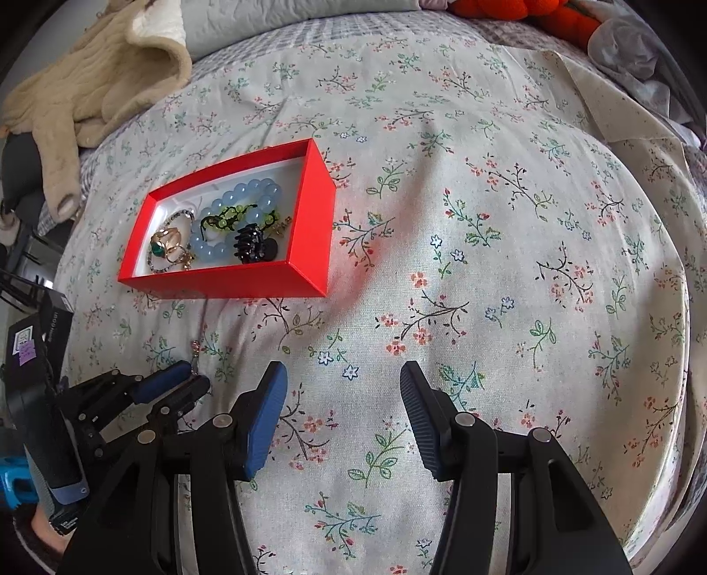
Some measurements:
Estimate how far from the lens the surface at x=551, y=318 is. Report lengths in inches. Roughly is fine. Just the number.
6

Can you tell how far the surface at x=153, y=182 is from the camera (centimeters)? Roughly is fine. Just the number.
30

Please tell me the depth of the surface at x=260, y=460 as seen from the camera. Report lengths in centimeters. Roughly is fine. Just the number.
7

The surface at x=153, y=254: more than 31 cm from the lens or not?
no

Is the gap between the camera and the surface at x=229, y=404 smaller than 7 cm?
no

